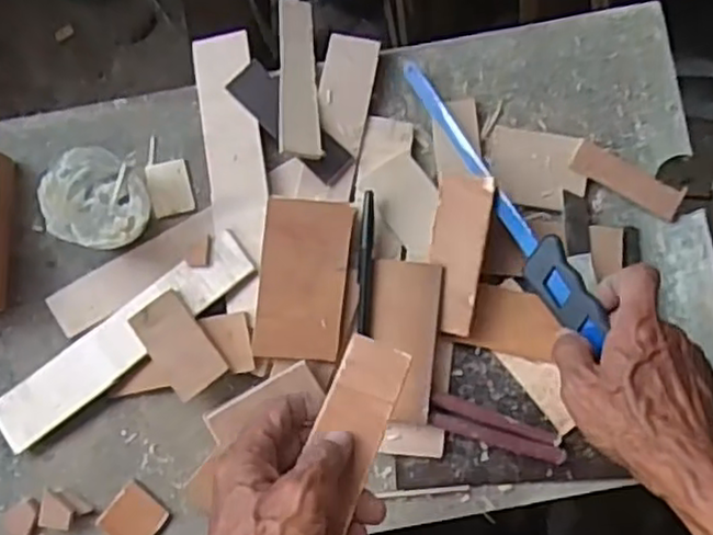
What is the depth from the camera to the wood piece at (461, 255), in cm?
53.7
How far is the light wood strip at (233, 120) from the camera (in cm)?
56.1
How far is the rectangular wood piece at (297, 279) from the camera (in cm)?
54.0
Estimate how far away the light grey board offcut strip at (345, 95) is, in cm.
56.0
